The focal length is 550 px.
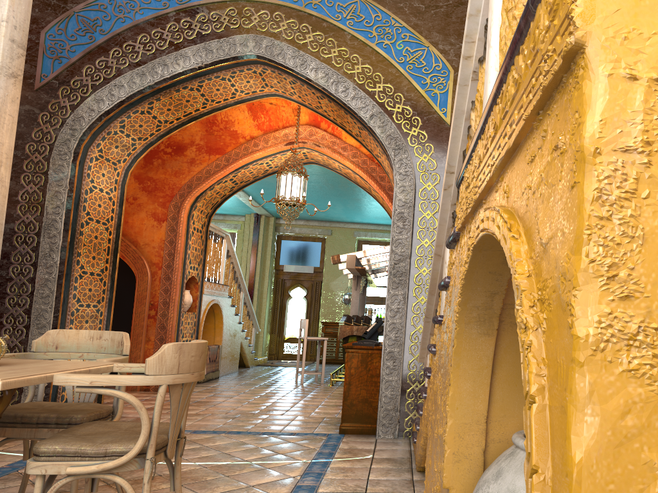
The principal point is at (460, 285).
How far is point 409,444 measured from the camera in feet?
19.7

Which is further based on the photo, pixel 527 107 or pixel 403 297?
pixel 403 297

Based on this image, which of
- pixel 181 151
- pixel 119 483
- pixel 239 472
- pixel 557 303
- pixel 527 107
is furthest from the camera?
pixel 181 151

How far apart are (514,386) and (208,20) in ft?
21.1

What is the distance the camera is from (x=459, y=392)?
217 cm

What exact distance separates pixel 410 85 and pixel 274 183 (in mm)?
7085

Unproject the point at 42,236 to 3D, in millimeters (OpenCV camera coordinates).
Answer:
(-4612, -541, 6023)

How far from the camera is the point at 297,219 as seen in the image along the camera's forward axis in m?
17.2

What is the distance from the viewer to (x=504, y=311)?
2.08 meters

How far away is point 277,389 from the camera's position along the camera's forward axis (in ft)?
33.1

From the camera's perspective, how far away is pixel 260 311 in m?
16.6

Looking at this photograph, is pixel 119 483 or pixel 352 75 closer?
pixel 119 483

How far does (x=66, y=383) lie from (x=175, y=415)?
1.77ft

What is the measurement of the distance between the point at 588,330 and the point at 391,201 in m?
9.19

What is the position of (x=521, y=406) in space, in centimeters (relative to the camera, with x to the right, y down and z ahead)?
(25, 49, 222)

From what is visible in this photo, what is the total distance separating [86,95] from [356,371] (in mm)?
4448

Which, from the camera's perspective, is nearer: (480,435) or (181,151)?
(480,435)

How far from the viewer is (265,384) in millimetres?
10763

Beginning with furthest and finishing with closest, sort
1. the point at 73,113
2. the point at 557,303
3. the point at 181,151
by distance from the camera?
the point at 181,151 → the point at 73,113 → the point at 557,303

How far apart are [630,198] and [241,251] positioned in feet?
56.9

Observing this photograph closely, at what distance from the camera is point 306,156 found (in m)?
10.3

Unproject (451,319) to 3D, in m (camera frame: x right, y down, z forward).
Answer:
(-0.04, 0.16, 2.54)

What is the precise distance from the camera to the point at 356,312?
12050 millimetres
